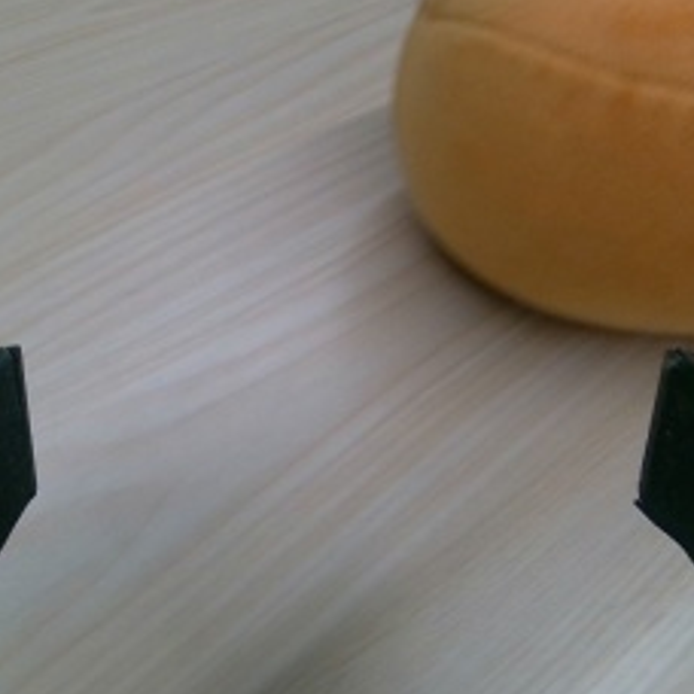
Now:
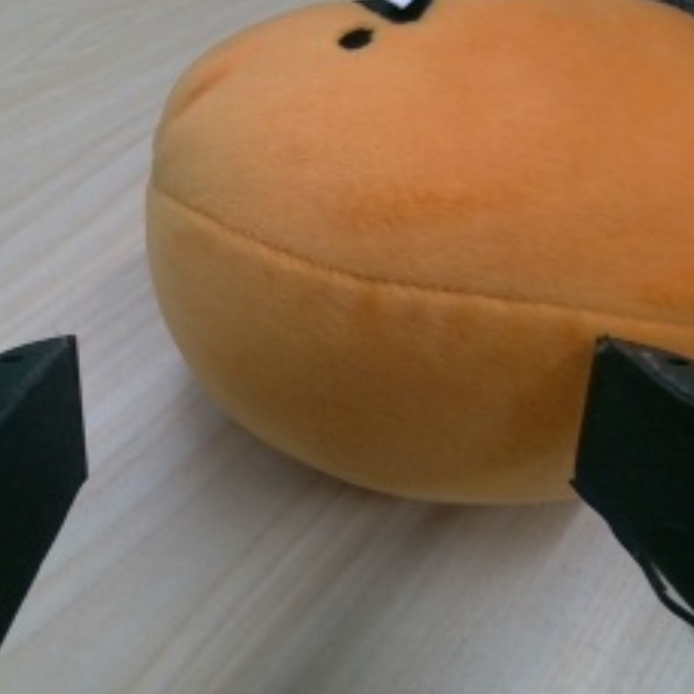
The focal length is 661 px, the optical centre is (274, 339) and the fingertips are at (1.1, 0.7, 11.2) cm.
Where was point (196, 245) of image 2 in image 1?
[475, 54]
